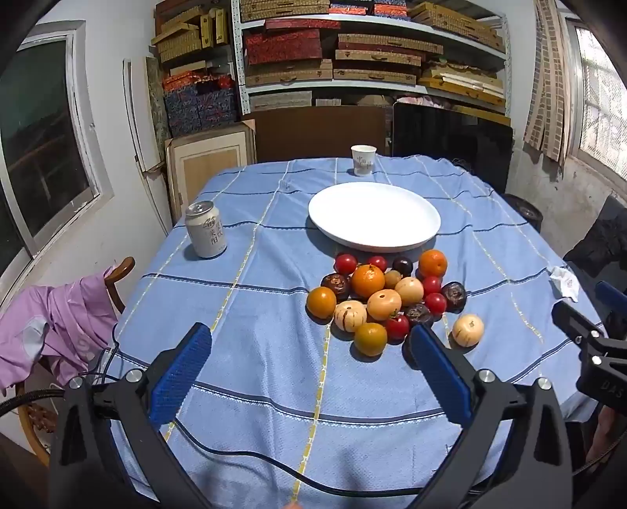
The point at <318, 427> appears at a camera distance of 192 mm.
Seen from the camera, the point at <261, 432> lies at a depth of 188 mm.
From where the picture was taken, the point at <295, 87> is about 1202 mm away.
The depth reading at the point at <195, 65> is 1145 mm.
